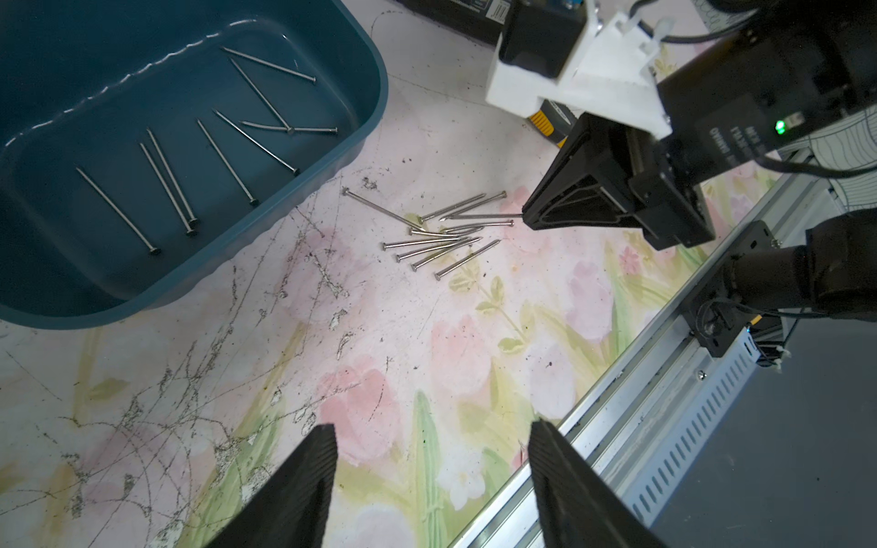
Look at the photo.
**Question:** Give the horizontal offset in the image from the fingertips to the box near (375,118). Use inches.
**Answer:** left: 1.5

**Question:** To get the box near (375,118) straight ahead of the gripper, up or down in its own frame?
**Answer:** up

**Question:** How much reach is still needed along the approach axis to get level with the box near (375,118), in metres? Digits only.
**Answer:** 0.165

